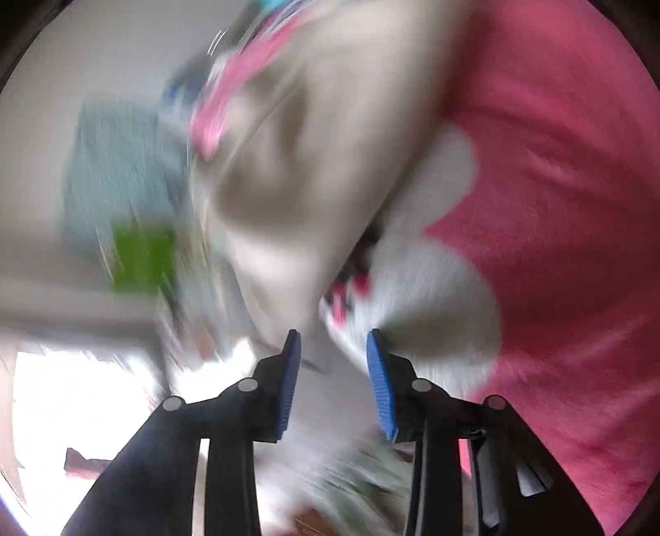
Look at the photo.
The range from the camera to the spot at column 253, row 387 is 7.4 centimeters.
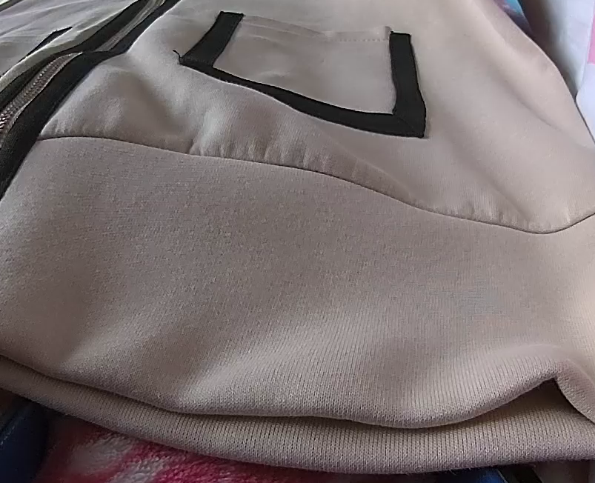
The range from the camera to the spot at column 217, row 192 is 11.0 centimeters.
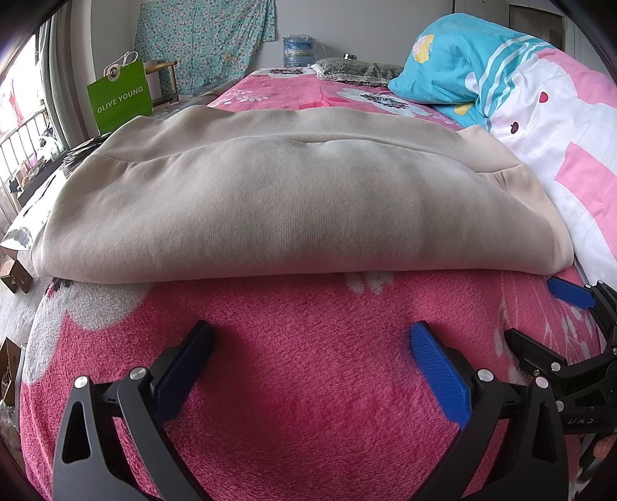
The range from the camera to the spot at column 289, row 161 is 10.4 centimeters.
